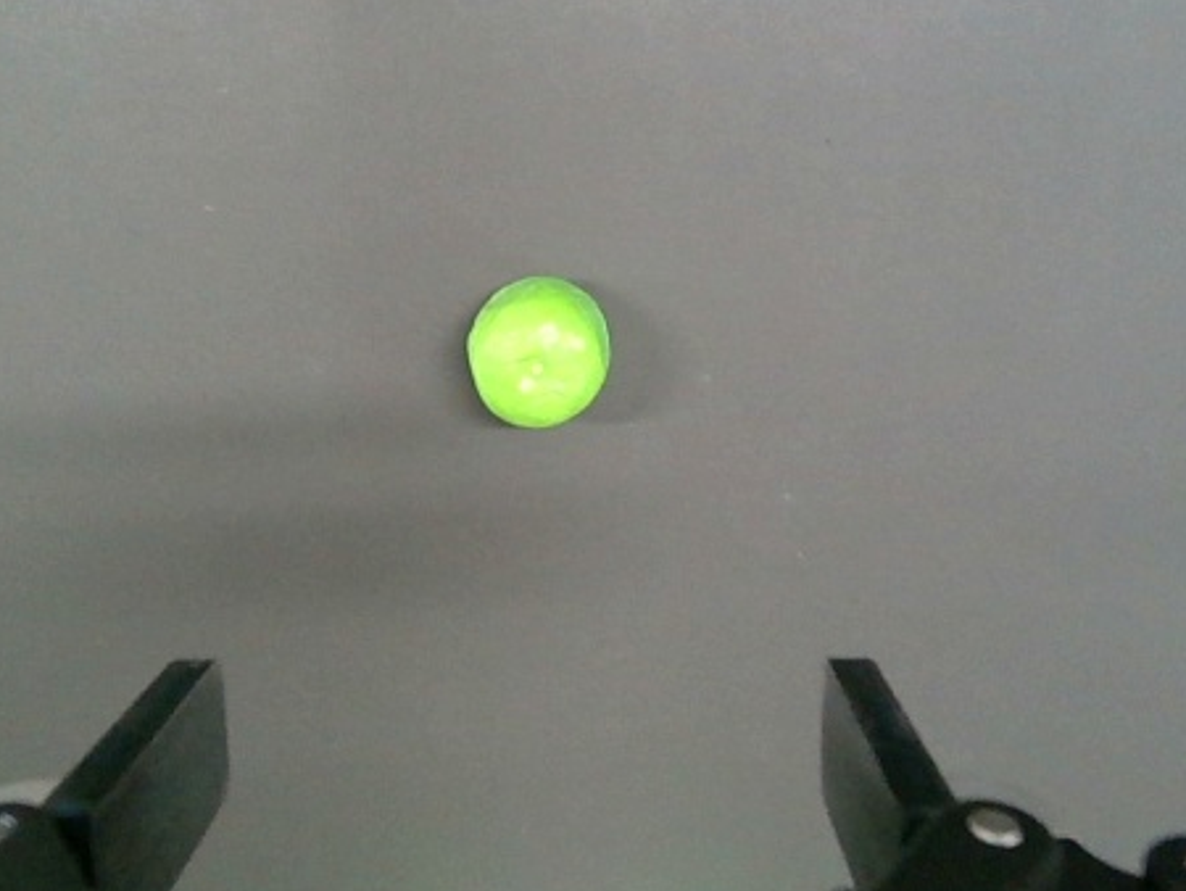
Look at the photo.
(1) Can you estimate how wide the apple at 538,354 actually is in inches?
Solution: From the image, the width of the apple at 538,354 is estimated at 2.9 inches.
